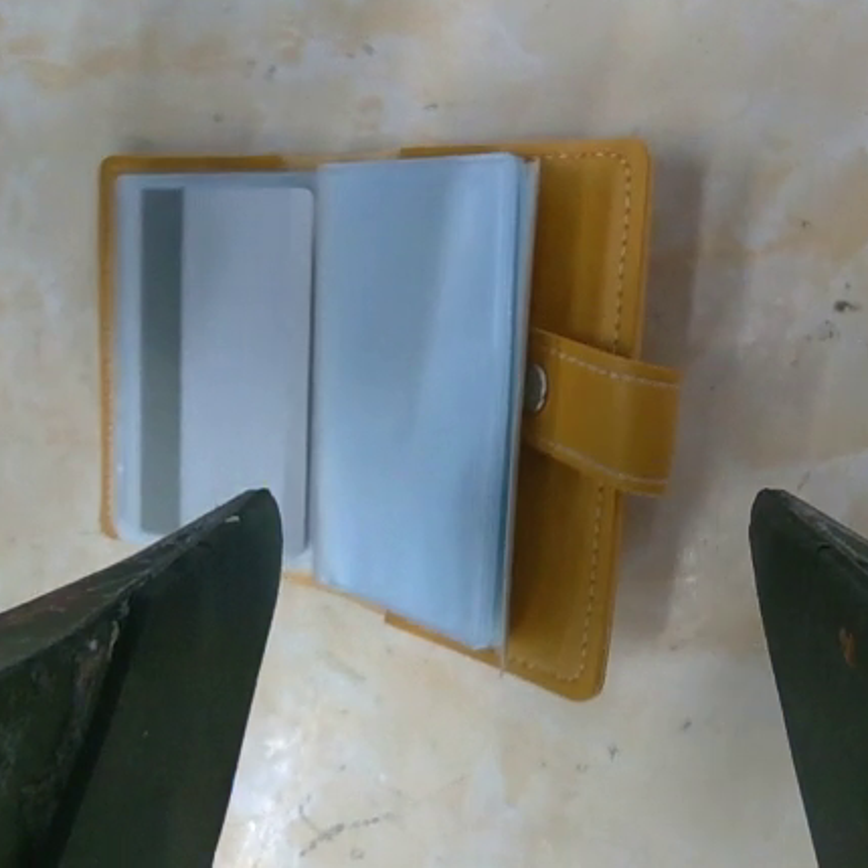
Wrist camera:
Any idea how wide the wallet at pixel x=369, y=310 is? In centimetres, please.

Approx. 9.7 cm

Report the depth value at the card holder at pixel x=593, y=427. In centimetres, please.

Approx. 14.9 cm

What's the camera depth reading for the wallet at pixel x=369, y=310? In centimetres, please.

Approx. 18.2 cm

